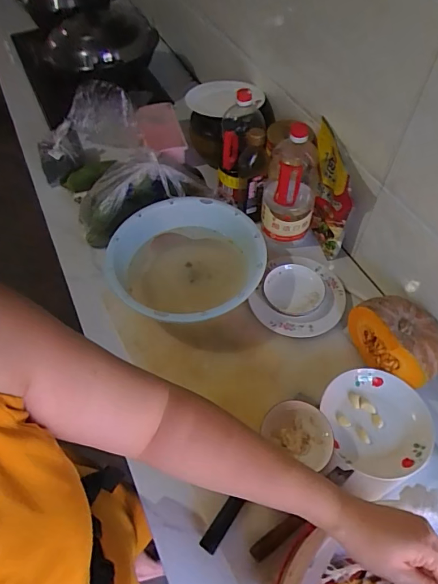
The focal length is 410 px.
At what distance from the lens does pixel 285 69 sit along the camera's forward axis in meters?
0.909

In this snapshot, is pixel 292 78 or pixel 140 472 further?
pixel 292 78

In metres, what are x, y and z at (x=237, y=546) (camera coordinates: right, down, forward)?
(0.029, 0.390, 0.629)

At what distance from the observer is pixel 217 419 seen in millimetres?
425

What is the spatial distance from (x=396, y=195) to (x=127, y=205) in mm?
553

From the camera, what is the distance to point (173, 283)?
879 mm

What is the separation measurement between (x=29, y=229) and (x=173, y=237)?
88.8cm

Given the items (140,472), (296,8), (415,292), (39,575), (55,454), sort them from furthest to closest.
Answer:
(296,8) → (415,292) → (140,472) → (55,454) → (39,575)

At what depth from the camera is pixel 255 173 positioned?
90.8 centimetres

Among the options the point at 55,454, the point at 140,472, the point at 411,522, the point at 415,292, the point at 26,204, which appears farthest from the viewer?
the point at 26,204

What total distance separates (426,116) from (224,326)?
19.54 inches

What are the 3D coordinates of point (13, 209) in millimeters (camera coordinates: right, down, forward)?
(-759, -305, 1518)

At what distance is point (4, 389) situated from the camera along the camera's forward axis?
0.269 meters

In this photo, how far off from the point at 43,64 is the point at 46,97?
10.0cm

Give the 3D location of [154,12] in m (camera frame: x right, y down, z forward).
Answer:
(-0.217, -0.938, 1.376)

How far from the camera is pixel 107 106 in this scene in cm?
103.1

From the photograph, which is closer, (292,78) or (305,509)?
(305,509)

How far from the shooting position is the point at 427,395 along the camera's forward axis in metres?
0.759

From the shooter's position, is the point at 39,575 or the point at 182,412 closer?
the point at 39,575

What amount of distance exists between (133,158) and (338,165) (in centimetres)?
43.5

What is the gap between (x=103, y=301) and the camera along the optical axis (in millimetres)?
846

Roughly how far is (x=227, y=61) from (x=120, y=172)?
55.9 cm

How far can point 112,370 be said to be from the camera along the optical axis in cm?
37.5
